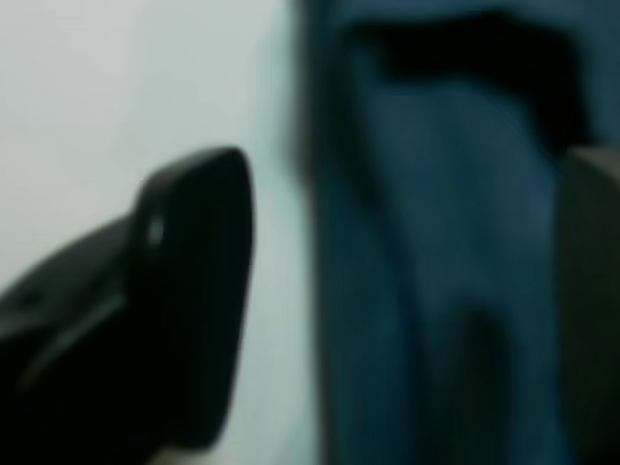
### What's the z-distance of the spot at (399, 398) from the camera?
(a) 15.2 centimetres
(b) 10.5 centimetres
(a)

### The spot at (345, 334) is how far from the camera?
(a) 9.5 centimetres
(b) 24.2 centimetres
(c) 6.0 centimetres
(d) 15.2 centimetres
(d)

### In the actual world, the spot at (399, 398) is how far from the spot at (16, 138)?
(a) 18.0 centimetres
(b) 8.8 centimetres
(b)

### Please determine whether the spot at (25, 60) is closer to the camera than the spot at (402, 359).
(a) No
(b) Yes
(b)

### Please verify whether the lens is less than 6.3 centimetres from the spot at (16, 138).
(a) No
(b) Yes
(a)

### Can you tell how far the spot at (341, 261) is from the camera?
(a) 15.2 centimetres
(b) 28.2 centimetres
(c) 8.2 centimetres
(a)

